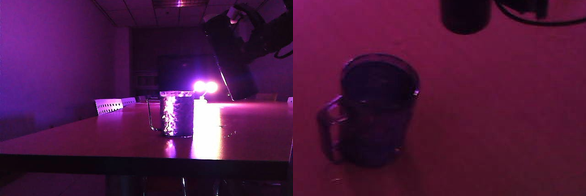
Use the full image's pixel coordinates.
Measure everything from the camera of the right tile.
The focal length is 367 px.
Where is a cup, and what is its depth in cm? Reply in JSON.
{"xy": [375, 109], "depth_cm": 33.7}
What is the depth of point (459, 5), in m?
0.41
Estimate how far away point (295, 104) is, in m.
0.45
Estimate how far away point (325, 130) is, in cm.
35.5
